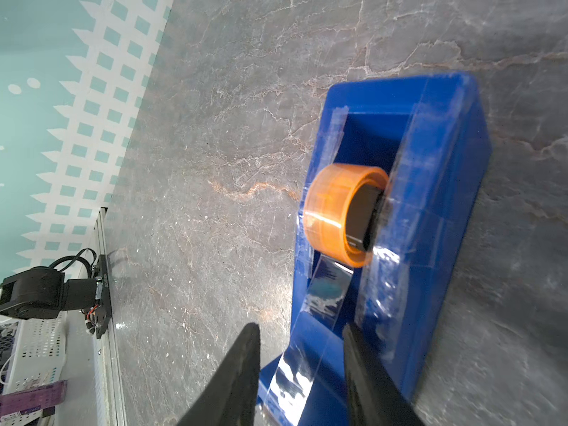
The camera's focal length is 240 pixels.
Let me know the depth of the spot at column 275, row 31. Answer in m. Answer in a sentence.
The spot at column 275, row 31 sits 0.266 metres from the camera.
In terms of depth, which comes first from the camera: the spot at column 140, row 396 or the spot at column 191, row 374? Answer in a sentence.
The nearer to the camera, of the spot at column 140, row 396 and the spot at column 191, row 374, is the spot at column 191, row 374.
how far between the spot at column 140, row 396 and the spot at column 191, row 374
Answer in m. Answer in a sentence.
In the real scene, the spot at column 140, row 396 and the spot at column 191, row 374 are separated by 0.155 metres, point to point.
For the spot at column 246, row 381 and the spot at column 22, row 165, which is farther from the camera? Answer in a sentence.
Of the spot at column 246, row 381 and the spot at column 22, row 165, the more remote from the camera is the spot at column 22, row 165.
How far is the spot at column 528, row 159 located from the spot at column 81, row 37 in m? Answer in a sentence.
The segment joining the spot at column 528, row 159 and the spot at column 81, row 37 has a length of 0.874 metres.
